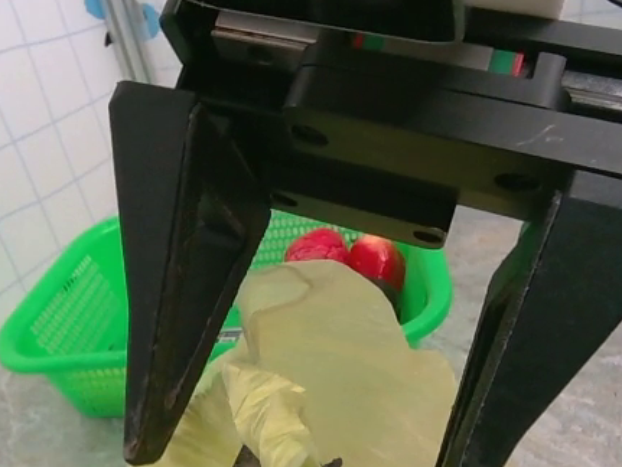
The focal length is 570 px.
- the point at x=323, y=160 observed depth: 0.14m
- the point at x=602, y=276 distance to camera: 0.09m
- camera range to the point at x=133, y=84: 0.11m
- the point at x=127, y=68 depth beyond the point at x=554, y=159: 0.73m
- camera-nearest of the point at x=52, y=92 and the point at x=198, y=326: The point at x=198, y=326
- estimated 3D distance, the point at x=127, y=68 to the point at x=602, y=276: 0.84m
